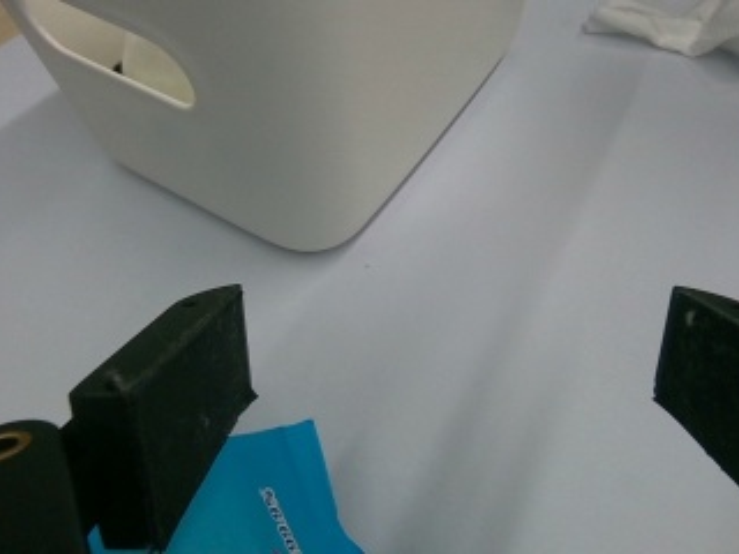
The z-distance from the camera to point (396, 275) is 24.8 centimeters.
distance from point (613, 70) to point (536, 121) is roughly 8.2 centimeters
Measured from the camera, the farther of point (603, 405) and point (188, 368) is point (603, 405).
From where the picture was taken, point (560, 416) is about 20.6 centimeters away.
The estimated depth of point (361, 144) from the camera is 20.3 centimeters.
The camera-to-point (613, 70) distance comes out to 33.2 centimeters.
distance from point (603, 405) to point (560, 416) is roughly 2.0 centimeters
